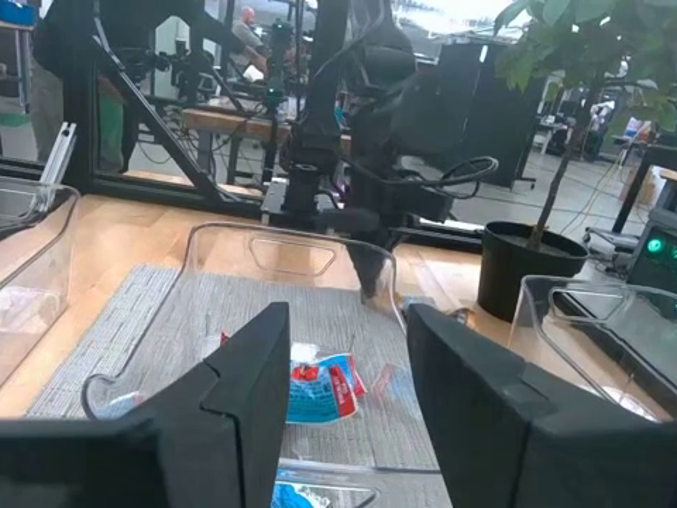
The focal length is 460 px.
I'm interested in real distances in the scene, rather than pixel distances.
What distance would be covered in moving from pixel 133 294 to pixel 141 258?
0.092 meters

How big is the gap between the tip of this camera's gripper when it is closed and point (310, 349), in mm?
321

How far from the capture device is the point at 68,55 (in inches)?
25.10

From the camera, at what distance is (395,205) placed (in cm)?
49.6

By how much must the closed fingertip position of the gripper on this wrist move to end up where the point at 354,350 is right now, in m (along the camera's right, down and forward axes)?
(0.011, 0.073, 0.324)

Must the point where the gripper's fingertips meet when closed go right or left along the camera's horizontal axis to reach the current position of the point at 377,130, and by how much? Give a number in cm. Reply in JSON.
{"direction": "right", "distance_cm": 3.5}

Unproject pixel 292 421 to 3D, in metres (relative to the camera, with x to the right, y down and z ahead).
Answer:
(-0.029, 0.105, 0.284)

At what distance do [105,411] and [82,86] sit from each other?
55.6 cm

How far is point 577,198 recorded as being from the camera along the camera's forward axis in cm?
452.8

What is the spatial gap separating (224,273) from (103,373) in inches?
8.78

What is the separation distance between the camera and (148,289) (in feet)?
1.536

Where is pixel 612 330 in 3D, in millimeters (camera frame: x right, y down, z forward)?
(327, 92, 564)

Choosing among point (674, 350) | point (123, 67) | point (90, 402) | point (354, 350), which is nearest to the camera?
point (90, 402)

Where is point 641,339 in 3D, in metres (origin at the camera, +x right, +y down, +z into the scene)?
(0.352, 0.100, 0.552)

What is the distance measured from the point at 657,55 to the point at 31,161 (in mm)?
868

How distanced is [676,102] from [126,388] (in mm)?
545

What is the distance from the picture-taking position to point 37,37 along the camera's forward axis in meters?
0.636

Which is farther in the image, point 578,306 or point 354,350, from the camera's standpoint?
point 578,306

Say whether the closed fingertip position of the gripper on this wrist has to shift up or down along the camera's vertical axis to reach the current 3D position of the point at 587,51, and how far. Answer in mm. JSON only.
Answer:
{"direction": "up", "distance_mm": 199}

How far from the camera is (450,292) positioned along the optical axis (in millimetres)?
617

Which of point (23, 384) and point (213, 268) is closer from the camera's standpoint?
point (23, 384)

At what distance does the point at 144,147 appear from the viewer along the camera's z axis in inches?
29.91

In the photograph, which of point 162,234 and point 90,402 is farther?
point 162,234

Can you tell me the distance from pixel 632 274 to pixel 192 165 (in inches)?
135.28

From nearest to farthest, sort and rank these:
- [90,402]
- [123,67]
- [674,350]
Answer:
[90,402]
[674,350]
[123,67]

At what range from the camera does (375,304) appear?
53.9cm

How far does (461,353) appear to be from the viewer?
8.0 centimetres
